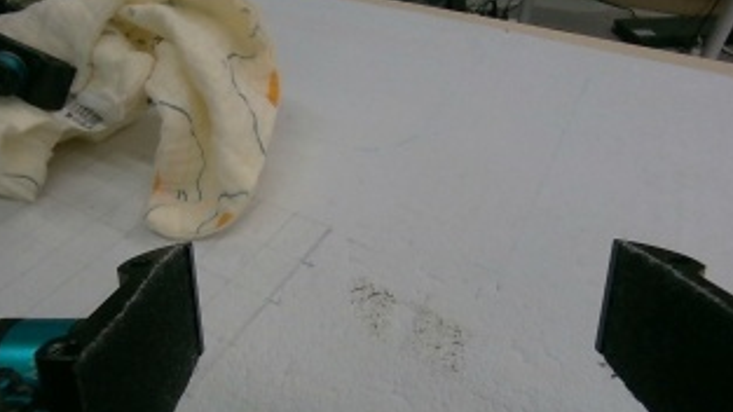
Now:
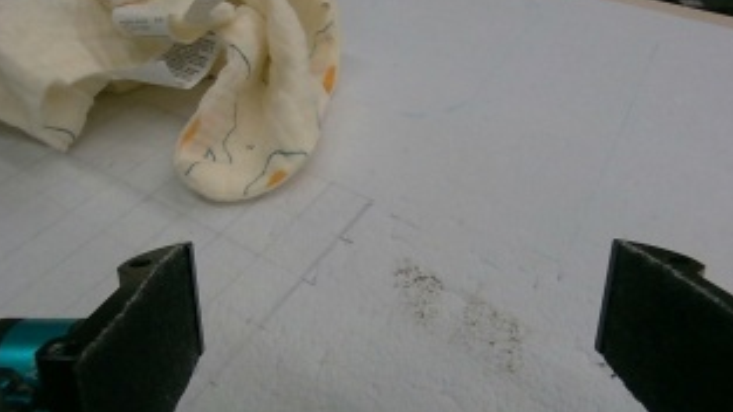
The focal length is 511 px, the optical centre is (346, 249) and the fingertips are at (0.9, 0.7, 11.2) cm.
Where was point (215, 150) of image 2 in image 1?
[187, 189]
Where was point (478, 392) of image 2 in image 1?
[426, 390]
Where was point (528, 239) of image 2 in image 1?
[470, 255]
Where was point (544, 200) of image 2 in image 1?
[485, 219]
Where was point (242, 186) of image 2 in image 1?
[194, 226]
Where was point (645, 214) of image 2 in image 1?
[575, 227]
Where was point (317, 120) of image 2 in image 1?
[263, 159]
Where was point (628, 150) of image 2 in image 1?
[561, 173]
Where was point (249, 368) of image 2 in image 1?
[221, 380]
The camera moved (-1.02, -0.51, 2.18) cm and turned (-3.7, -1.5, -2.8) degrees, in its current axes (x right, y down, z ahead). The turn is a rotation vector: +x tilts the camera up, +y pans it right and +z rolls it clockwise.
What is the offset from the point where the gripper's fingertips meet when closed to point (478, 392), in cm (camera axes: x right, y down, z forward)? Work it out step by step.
Same point in image 1: (426, 390)
Lens distortion: small
With the camera's turn undone = (426, 390) rotated by (3.7, 1.5, 2.8) degrees = (432, 360)
Shift in x = 432 − 478 = -46 px
Pixels from centre = 432 − 346 = 86 px
Depth = (focal length × move right − pixels from centre × move ahead) / shift = (511 × (-1.02) − 86 × 2.18) / (-46) = (-521.22 − 187.48) / (-46) = -708.7 / (-46) = 15.4 cm
Right of the camera = (x − centre x) × depth / focal length = (478 − 346) × 15.4 / 511 = 4.0 cm
Down from the camera = (y − centre y) × depth / focal length = (392 − 249) × 15.4 / 511 = 4.3 cm
Offset = (right, down, depth) − fingertips = (4.0, 4.3, 15.4) − (0.9, 0.7, 11.2) = (3.1, 3.6, 4.2) cm
Would the fingertips close on that exact spot? no
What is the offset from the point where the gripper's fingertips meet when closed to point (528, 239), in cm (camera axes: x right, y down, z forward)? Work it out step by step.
Same point in image 1: (470, 255)
Lens distortion: small
With the camera's turn undone = (470, 255) rotated by (3.7, 1.5, 2.8) degrees = (485, 228)
Shift in x = 485 − 528 = -43 px
Pixels from centre = 485 − 346 = 139 px
Depth = (focal length × move right − pixels from centre × move ahead) / shift = (511 × (-1.02) − 139 × 2.18) / (-43) = (-521.22 − 303.02) / (-43) = -824.24 / (-43) = 19.2 cm
Right of the camera = (x − centre x) × depth / focal length = (528 − 346) × 19.2 / 511 = 6.8 cm
Down from the camera = (y − centre y) × depth / focal length = (239 − 249) × 19.2 / 511 = -0.4 cm
Offset = (right, down, depth) − fingertips = (6.8, -0.4, 19.2) − (0.9, 0.7, 11.2) = (5.9, -1.1, 8.0) cm
Would the fingertips close on that exact spot? no
